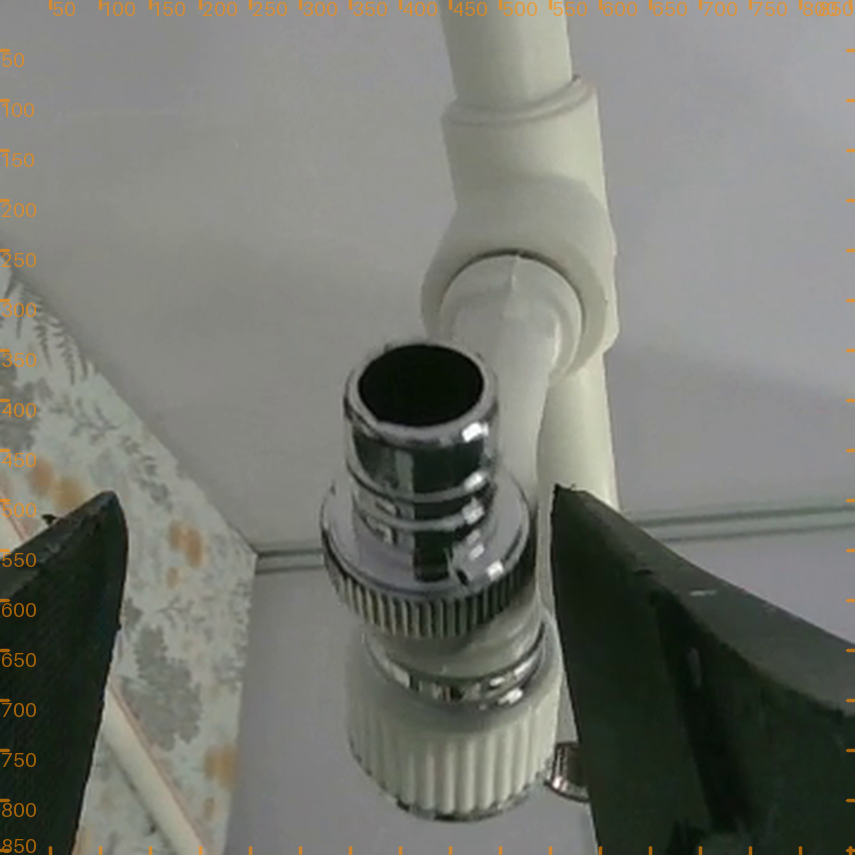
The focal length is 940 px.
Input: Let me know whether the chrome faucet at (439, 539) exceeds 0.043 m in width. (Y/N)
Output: N
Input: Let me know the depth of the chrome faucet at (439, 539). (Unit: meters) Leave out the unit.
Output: 0.111
